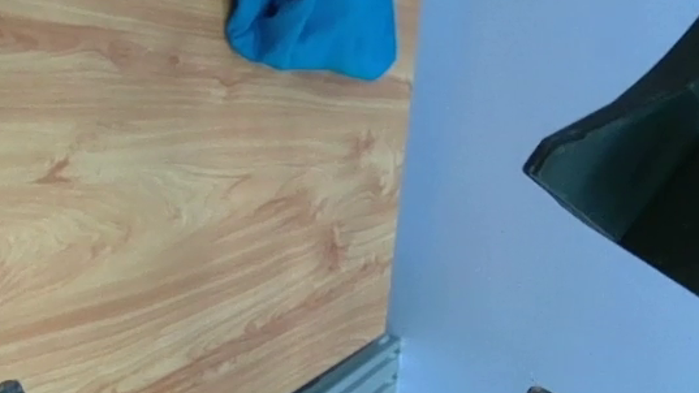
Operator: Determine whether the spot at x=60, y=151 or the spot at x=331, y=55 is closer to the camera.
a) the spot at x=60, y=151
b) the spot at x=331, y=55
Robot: a
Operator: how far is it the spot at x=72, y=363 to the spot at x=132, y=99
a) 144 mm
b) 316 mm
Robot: a
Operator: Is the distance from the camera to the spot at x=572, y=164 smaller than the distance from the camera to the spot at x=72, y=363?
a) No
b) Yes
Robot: b
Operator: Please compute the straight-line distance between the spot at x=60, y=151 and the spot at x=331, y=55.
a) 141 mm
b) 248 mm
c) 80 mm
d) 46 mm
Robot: b
